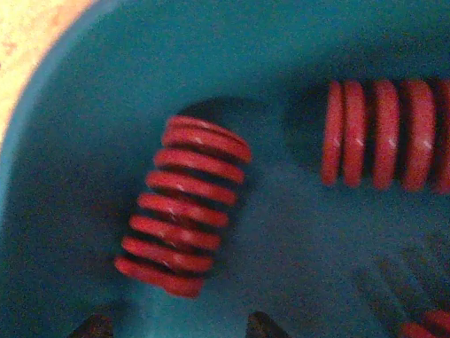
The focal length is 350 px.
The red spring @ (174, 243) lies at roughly 103 mm from the camera.
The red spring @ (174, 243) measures 26 mm across.
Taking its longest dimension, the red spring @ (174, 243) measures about 51 mm.
